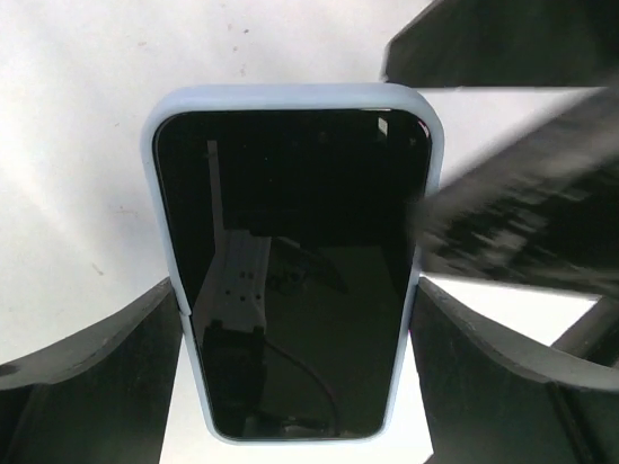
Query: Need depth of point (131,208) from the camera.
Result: Roughly 275 mm.
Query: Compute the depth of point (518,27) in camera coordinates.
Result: Roughly 113 mm.
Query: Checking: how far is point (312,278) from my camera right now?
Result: Roughly 132 mm.
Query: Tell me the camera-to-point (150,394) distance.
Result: Roughly 108 mm.
